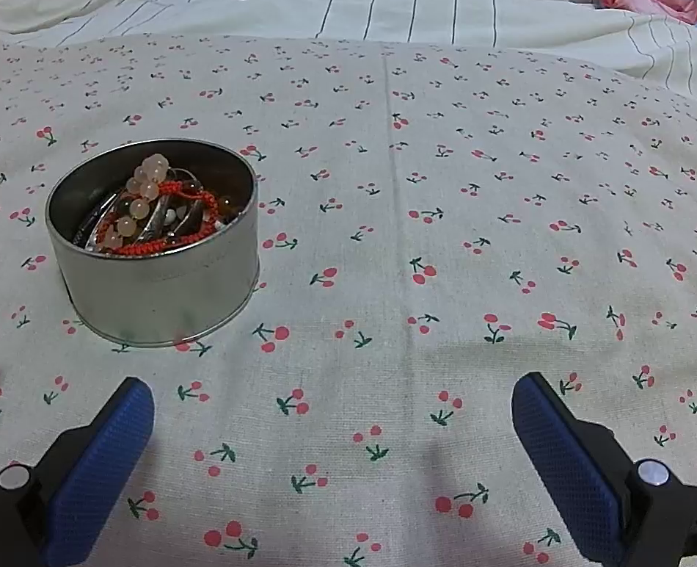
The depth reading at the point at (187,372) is 17.0 centimeters.
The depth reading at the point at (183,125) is 30.6 centimeters.
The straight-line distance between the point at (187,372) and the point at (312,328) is 5.4 centimeters.
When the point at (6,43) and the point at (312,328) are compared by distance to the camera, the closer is the point at (312,328).
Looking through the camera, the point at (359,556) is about 12.7 centimeters away.
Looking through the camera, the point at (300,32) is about 48.2 centimeters away.
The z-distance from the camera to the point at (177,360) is 17.3 centimeters.
